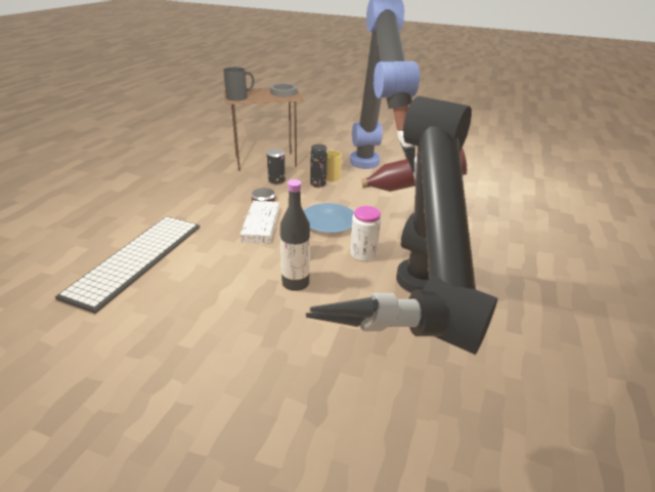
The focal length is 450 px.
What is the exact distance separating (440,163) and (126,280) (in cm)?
85.5

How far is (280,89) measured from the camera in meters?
1.682

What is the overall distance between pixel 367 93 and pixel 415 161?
19.26 inches

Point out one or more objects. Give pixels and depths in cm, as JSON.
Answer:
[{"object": "jar", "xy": [318, 165], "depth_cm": 163.0}, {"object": "plate", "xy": [330, 217], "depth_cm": 150.5}]

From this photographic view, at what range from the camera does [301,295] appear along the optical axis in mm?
1182

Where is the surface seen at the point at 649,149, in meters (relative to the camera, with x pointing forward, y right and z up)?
(2.116, 1.518, 0.456)

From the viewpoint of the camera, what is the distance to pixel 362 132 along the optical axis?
1764mm

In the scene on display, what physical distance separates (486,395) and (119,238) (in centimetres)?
111.5

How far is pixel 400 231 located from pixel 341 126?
97.0 cm

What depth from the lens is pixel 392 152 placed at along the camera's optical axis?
1992 mm

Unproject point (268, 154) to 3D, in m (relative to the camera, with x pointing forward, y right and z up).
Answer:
(1.636, -0.215, 0.334)

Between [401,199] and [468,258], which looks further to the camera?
[401,199]

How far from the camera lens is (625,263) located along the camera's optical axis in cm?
134.5

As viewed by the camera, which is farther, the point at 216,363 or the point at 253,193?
the point at 253,193

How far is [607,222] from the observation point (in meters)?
1.541

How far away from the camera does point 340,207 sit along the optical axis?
1.534 meters

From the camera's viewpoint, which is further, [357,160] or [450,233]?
[357,160]

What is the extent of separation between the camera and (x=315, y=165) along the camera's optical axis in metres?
1.632
